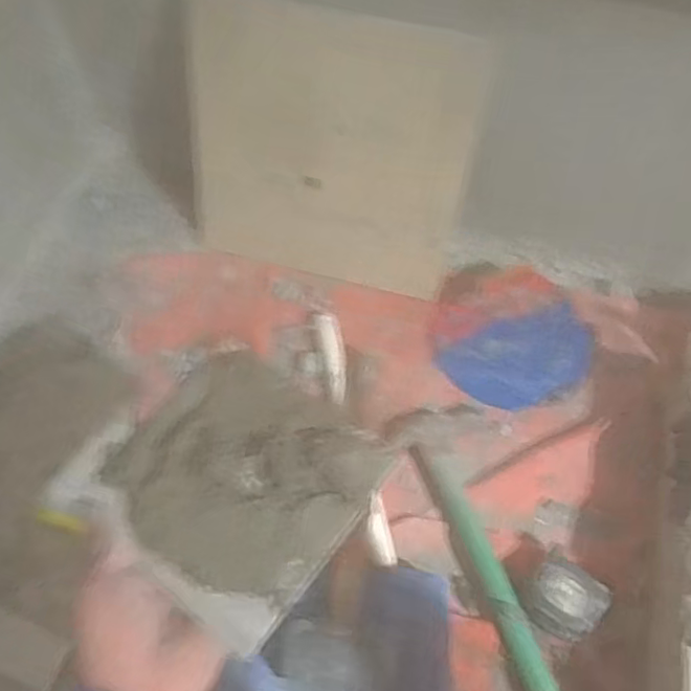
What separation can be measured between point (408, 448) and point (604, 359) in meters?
0.248

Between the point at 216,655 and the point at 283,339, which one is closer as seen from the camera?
the point at 216,655

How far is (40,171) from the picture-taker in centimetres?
74.6

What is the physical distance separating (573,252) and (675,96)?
19.2cm

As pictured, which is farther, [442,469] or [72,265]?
[72,265]

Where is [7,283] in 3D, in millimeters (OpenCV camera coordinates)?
(-389, -72, 740)

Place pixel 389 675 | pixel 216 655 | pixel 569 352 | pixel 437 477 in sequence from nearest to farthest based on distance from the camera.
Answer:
1. pixel 216 655
2. pixel 389 675
3. pixel 437 477
4. pixel 569 352

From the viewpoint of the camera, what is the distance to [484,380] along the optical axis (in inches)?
28.31

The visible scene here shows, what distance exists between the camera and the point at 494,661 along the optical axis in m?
0.585

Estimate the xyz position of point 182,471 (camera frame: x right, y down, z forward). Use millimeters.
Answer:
(-97, 76, 382)

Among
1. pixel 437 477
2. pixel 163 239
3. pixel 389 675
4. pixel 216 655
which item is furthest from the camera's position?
pixel 163 239

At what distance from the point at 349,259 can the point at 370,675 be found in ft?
1.461

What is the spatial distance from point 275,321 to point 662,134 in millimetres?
462

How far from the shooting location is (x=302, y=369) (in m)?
0.719

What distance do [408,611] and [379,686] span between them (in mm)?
70

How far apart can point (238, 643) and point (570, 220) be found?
0.609m

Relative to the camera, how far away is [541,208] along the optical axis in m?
0.761

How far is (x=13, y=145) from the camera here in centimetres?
70.0

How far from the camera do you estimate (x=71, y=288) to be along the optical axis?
759 millimetres

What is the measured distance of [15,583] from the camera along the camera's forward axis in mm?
660

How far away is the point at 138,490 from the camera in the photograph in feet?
1.255

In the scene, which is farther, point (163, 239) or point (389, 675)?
point (163, 239)

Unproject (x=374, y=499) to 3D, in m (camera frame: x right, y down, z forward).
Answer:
(0.029, 0.154, 0.636)
